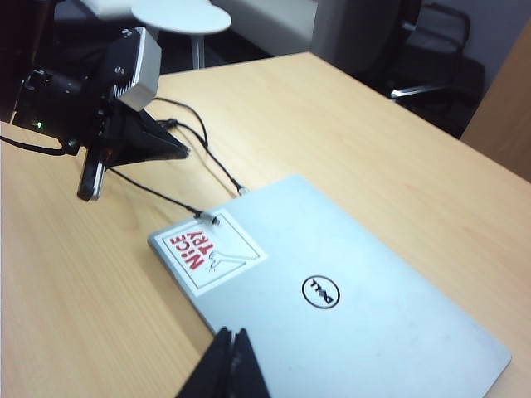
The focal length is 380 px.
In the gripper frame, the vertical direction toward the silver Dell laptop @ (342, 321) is down.
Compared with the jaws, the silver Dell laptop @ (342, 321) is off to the right.
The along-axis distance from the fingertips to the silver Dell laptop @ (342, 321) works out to 7.5in.
